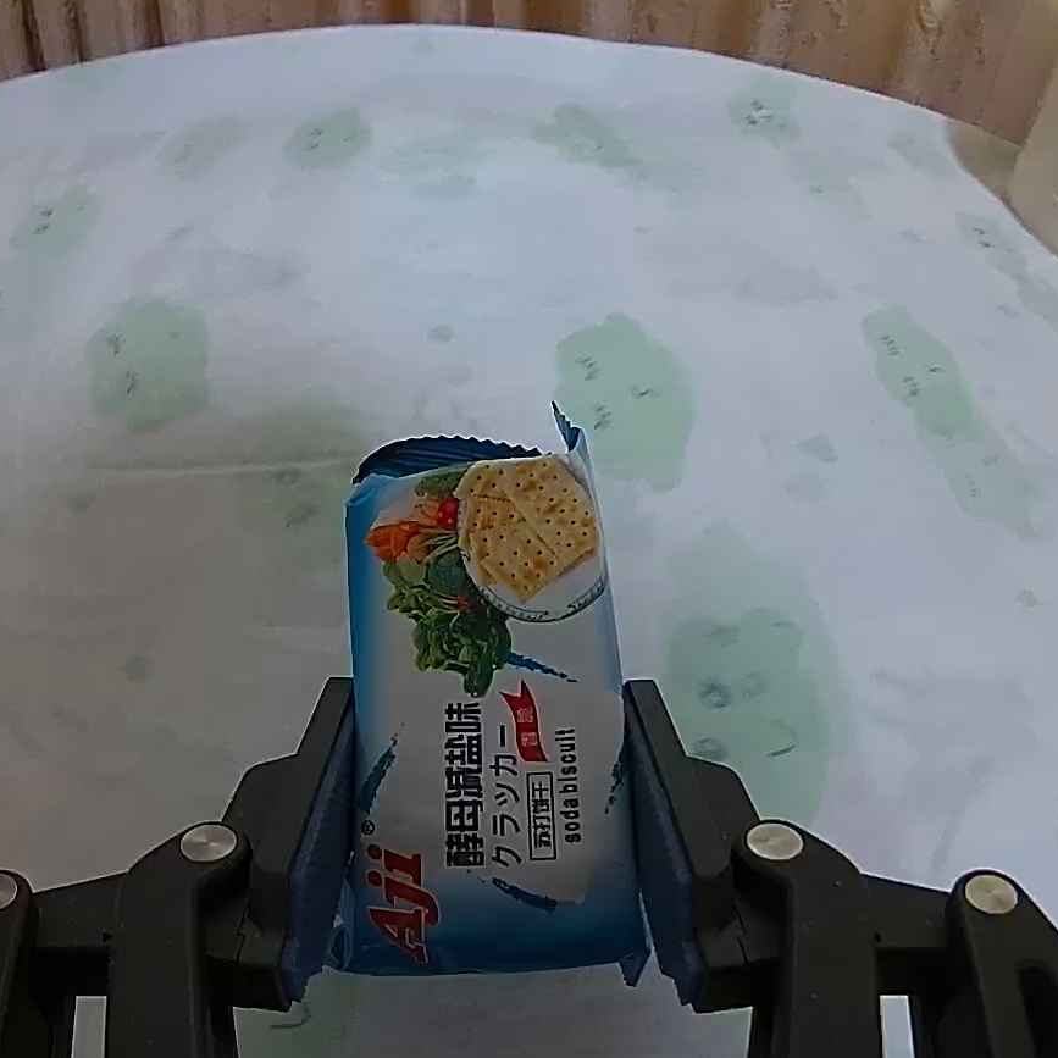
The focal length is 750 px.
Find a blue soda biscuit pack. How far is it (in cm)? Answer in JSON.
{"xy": [493, 809], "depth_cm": 9.4}
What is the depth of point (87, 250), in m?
0.266
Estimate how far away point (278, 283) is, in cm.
25.1
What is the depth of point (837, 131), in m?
0.375
